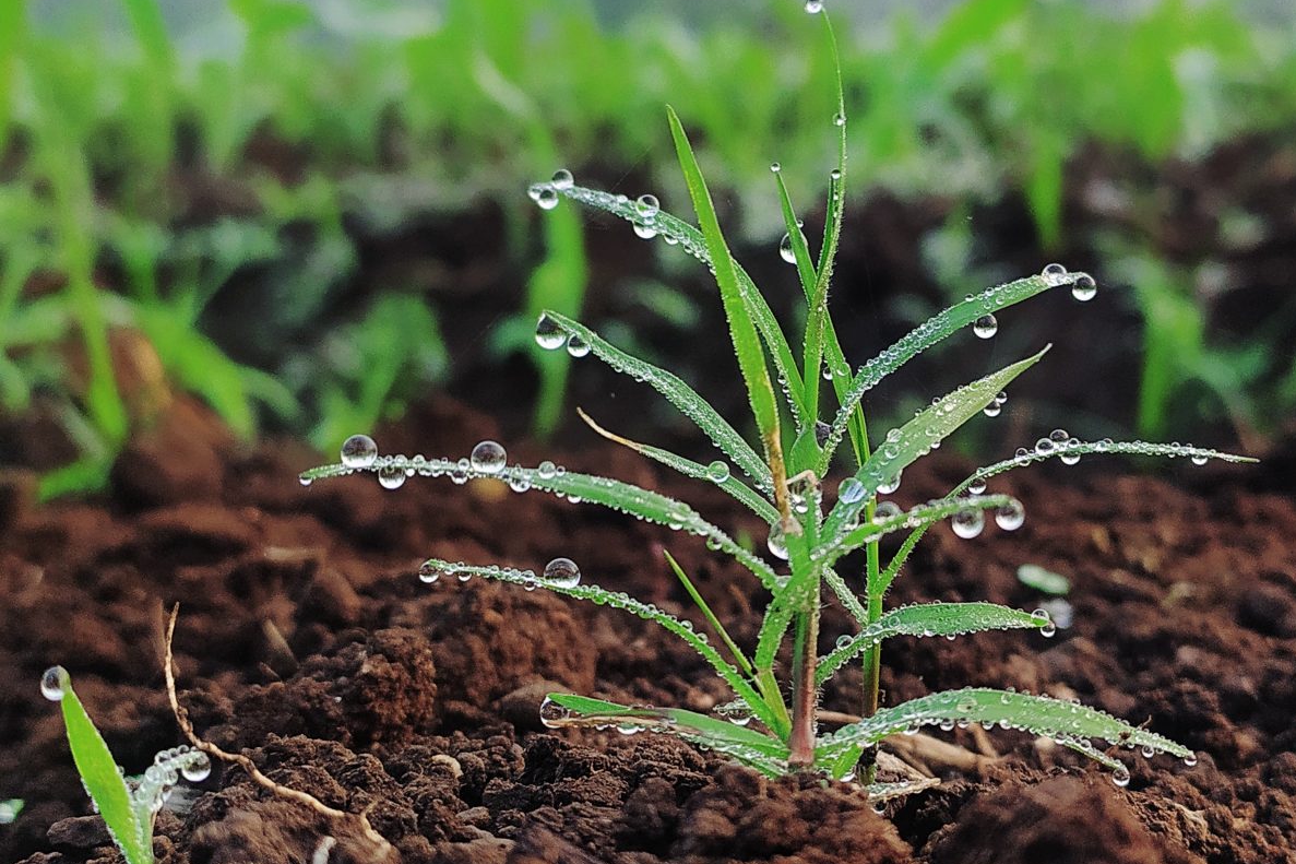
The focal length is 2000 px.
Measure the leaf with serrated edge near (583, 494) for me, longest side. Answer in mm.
54 mm
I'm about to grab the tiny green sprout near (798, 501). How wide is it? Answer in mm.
95 mm
